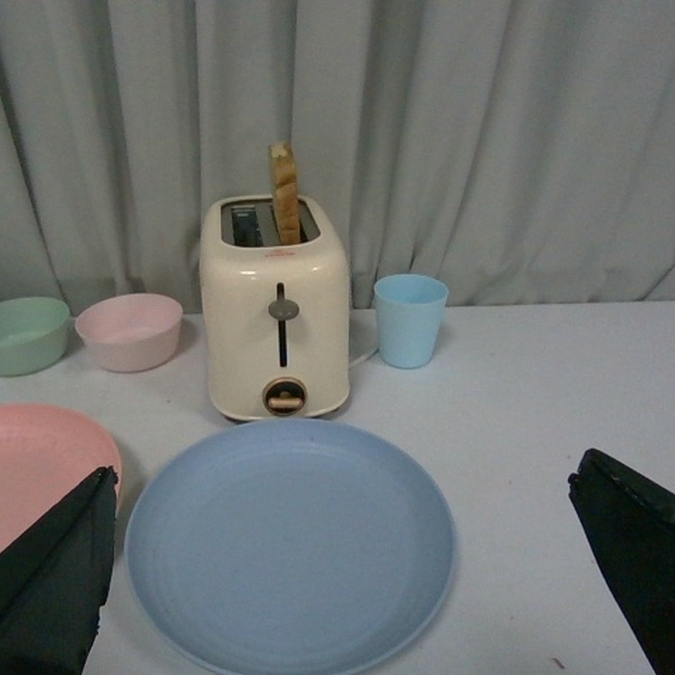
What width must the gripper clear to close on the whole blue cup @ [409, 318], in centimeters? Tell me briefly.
Somewhere near 7 cm.
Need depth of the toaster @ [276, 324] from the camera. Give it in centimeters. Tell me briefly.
Around 46 cm.
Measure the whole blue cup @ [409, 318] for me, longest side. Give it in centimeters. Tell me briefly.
My estimate is 10 cm.
